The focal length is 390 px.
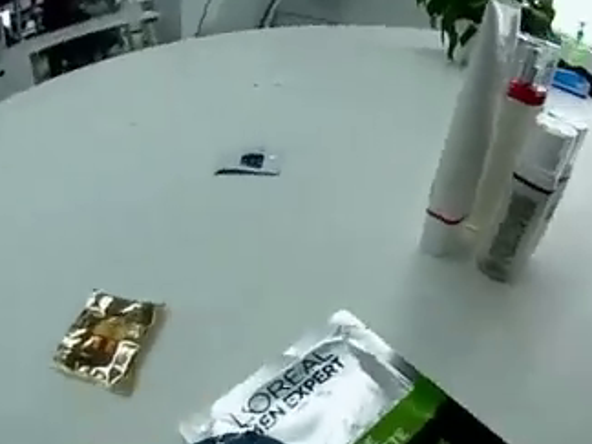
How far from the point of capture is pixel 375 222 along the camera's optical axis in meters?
0.306

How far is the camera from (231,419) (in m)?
0.174

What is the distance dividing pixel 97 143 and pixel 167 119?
3.81 inches

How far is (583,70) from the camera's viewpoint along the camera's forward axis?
98.4cm

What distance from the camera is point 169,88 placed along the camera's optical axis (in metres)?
0.600

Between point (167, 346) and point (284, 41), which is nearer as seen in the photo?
point (167, 346)

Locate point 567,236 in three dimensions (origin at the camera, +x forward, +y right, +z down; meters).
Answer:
(0.307, 0.260, 0.004)

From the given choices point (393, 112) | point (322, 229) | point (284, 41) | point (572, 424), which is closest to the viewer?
point (572, 424)

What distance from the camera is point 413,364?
0.199m

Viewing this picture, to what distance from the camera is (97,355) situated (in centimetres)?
20.2

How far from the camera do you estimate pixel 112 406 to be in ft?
0.579

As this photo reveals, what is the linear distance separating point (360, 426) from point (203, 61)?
0.774 metres

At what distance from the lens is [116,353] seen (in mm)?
204

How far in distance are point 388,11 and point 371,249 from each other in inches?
116.21

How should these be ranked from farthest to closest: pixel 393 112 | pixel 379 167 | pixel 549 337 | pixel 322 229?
pixel 393 112, pixel 379 167, pixel 322 229, pixel 549 337

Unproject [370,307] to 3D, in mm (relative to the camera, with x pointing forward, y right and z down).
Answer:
(234, 46, 53)

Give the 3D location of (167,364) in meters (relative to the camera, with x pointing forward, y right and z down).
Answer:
(0.200, -0.076, 0.076)

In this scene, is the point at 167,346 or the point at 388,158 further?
the point at 388,158

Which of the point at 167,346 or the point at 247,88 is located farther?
the point at 247,88

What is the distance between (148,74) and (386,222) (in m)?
0.626

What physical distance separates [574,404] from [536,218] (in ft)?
0.405

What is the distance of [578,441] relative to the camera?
0.487 ft

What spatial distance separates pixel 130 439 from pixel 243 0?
129.5 centimetres
